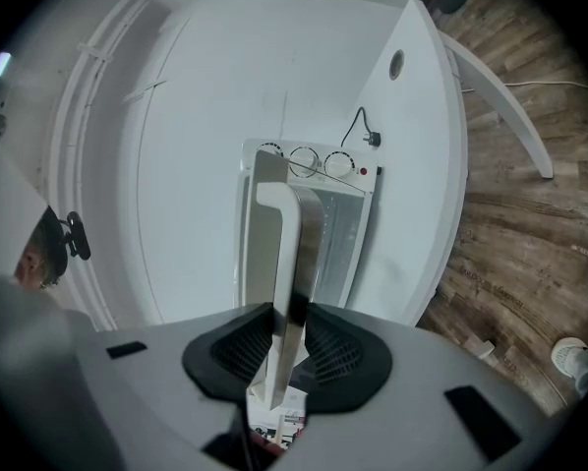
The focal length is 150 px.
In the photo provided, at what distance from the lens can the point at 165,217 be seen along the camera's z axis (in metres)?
0.793

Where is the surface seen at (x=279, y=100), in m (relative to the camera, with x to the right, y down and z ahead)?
(-0.068, -0.665, 0.576)

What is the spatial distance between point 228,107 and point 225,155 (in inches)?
10.84

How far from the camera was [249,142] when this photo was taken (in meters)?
0.236

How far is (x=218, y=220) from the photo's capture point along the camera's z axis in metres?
0.764

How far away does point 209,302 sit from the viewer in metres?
0.932

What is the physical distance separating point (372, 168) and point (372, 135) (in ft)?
0.359

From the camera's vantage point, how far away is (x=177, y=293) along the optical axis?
95.6cm

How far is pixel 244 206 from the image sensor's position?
0.266 meters

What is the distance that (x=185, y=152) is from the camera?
2.216 ft

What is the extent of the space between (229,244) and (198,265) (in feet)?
1.015

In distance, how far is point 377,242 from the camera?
0.248 m

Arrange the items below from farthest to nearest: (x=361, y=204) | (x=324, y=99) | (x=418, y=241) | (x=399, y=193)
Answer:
(x=324, y=99) > (x=361, y=204) > (x=399, y=193) > (x=418, y=241)

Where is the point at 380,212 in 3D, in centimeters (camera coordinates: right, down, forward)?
(15.9, -4.1, 24.9)

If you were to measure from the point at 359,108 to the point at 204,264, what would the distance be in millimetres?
1107

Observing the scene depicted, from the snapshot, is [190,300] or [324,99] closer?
[324,99]

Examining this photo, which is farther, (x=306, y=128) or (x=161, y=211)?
(x=161, y=211)

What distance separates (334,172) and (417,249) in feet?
0.554

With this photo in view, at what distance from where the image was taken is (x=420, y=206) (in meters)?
0.149

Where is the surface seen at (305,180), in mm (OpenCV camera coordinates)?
(20, -95, 245)

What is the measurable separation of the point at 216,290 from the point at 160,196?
0.738 m

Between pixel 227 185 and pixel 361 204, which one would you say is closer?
pixel 361 204

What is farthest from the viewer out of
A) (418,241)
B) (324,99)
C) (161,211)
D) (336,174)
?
(161,211)
